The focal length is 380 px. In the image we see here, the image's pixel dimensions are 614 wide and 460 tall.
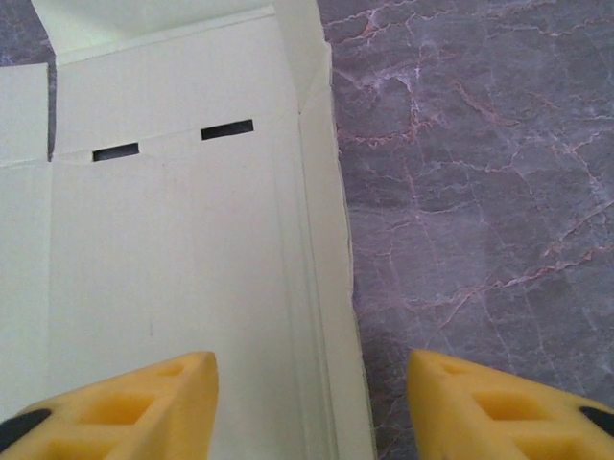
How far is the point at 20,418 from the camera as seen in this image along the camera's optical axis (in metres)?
0.063

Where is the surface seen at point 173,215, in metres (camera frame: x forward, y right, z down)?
(0.142, -0.052, -0.004)

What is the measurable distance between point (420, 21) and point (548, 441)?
156 mm

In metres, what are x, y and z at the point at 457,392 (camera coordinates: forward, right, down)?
(0.069, 0.027, 0.031)

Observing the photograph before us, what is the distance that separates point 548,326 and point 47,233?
0.188 m

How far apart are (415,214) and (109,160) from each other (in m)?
0.121

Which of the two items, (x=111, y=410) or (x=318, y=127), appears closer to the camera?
(x=111, y=410)

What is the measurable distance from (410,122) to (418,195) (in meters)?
0.030

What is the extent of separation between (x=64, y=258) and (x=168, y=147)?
0.187ft

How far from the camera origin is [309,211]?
14.1 cm

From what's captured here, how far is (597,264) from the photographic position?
0.136 metres

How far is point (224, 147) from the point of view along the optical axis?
147 mm

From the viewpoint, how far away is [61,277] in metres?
0.138

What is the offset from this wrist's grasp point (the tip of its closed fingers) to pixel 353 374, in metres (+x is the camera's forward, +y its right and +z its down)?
(0.036, 0.014, 0.016)

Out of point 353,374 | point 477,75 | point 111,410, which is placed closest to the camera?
point 111,410

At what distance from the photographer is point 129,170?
0.479 feet

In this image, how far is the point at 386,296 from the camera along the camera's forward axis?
13.5 cm

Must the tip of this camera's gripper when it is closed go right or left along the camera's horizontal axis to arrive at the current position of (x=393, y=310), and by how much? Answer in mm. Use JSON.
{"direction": "right", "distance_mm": 29}

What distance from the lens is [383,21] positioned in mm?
157

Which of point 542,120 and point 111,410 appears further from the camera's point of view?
point 542,120

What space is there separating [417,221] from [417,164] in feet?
0.075

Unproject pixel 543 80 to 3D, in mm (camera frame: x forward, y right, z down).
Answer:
(151, 94, -59)

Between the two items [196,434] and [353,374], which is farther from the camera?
[353,374]

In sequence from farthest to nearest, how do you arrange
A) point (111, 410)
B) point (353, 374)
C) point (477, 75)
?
point (477, 75) > point (353, 374) > point (111, 410)

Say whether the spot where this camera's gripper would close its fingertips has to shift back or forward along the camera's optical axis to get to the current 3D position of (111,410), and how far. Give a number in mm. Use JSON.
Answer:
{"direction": "back", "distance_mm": 22}

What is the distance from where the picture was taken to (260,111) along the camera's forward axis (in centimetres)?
15.0

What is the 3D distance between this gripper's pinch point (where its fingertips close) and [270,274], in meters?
0.050
